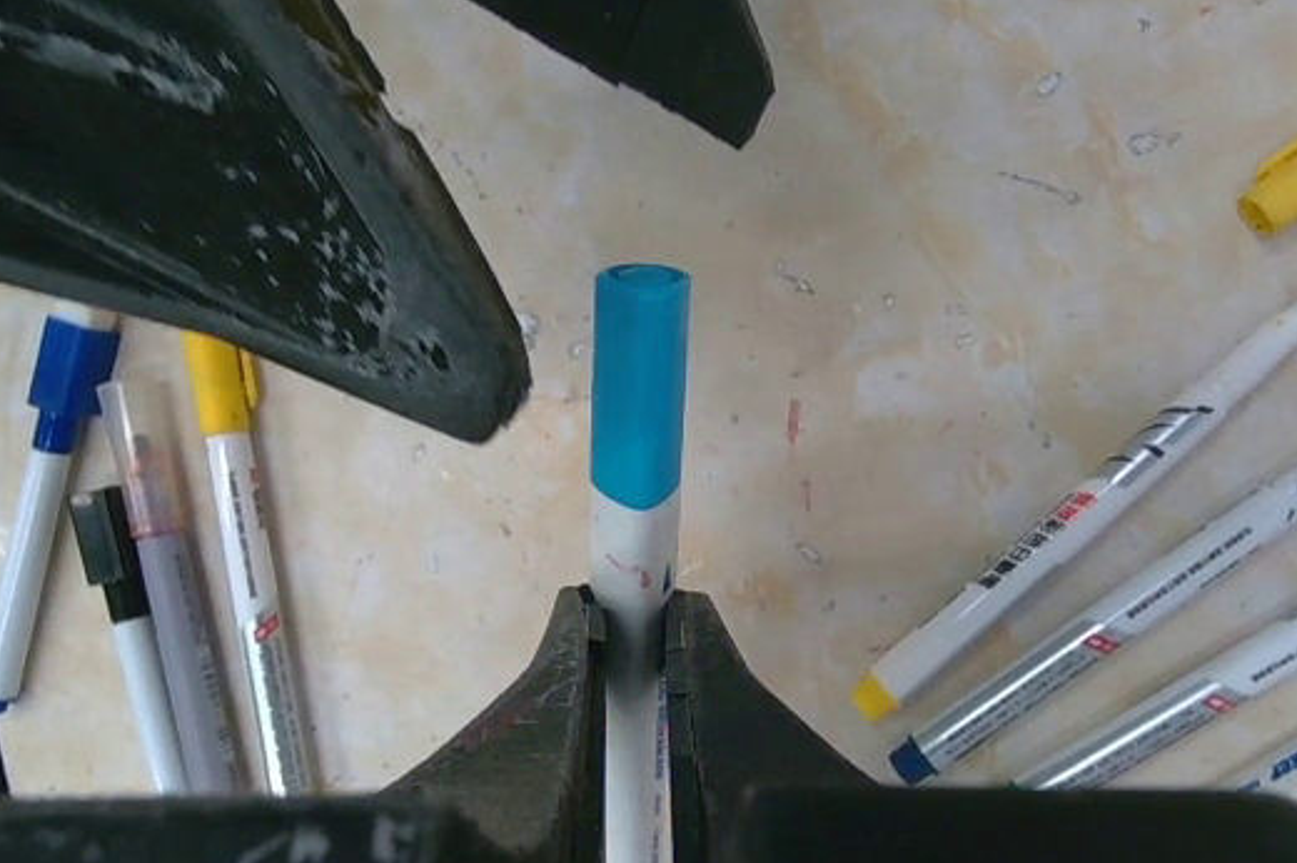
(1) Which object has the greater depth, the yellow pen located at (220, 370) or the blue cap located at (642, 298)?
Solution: The yellow pen
